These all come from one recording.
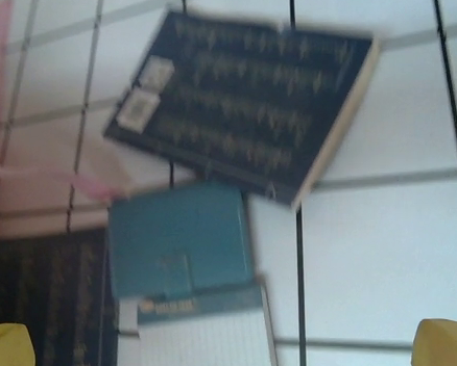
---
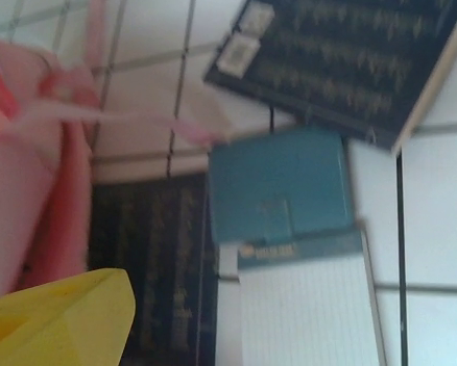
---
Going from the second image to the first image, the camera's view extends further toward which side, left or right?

right

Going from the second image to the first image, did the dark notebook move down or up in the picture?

down

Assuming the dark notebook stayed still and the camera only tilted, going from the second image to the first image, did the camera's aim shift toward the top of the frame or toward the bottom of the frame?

toward the top of the frame

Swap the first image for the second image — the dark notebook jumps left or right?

right

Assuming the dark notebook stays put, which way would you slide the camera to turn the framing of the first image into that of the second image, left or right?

left

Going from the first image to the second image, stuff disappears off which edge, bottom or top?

top

